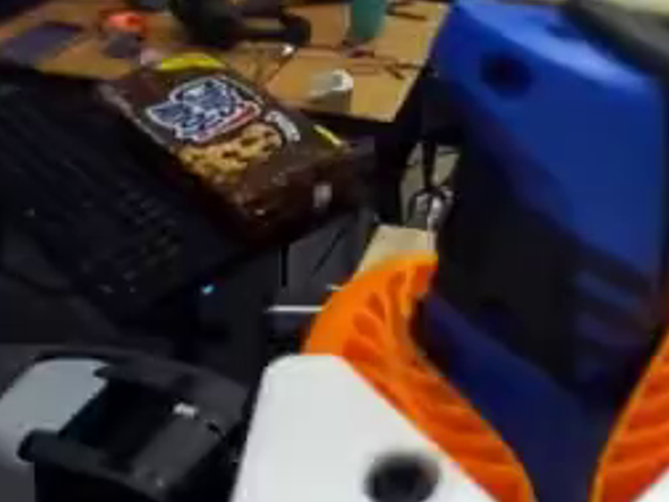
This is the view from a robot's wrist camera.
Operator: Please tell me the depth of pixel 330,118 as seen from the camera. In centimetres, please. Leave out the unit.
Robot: 144.3
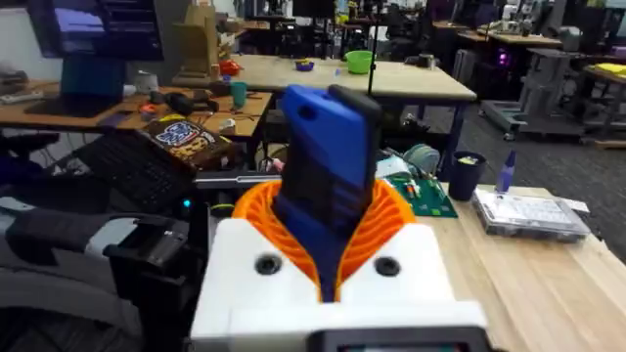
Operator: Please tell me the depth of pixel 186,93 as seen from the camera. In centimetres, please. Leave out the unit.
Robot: 186.9
